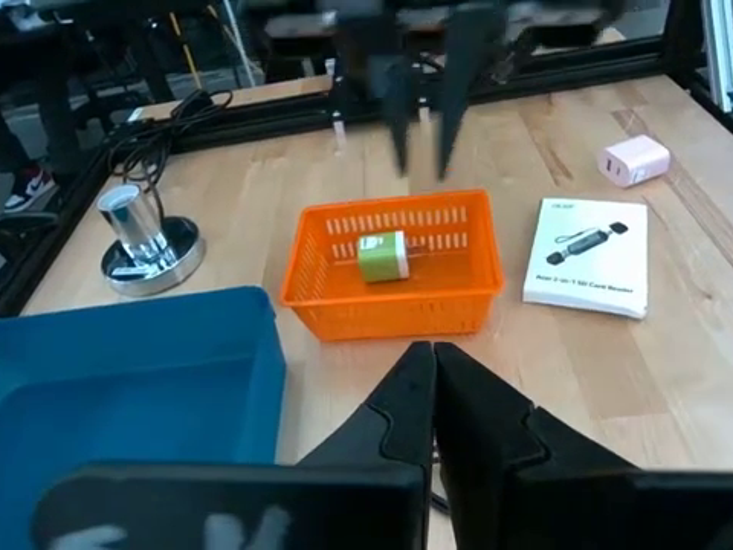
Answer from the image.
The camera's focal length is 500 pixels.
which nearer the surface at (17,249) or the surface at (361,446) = the surface at (361,446)
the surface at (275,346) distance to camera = 33.8 centimeters
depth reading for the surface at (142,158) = 64.2 centimeters
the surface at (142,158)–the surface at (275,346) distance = 42.8 centimeters
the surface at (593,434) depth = 29.5 centimeters
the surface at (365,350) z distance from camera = 37.1 centimeters
